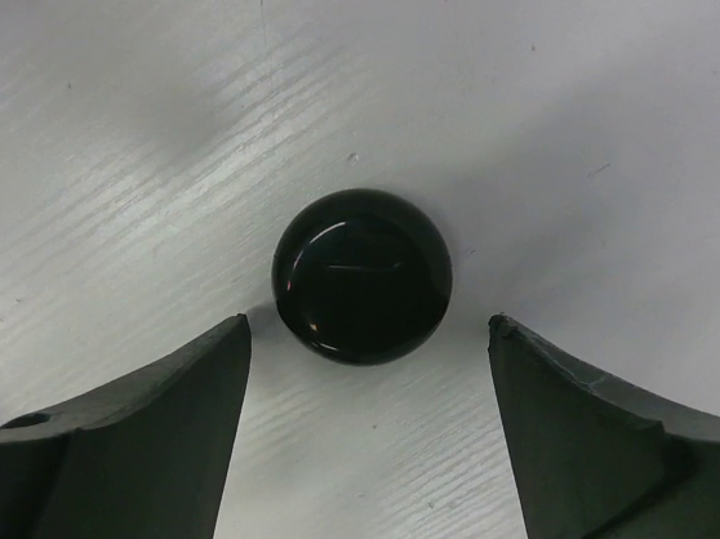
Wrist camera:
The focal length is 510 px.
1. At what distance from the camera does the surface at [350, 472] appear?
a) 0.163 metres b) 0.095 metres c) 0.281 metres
a)
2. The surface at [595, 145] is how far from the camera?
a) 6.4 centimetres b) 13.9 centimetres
b)
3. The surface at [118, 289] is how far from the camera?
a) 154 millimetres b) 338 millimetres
a)
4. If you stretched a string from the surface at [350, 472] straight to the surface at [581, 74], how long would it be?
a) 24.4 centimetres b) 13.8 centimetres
b)
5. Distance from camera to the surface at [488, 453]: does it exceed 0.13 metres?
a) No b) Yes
b)
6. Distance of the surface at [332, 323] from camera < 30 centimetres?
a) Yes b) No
a)
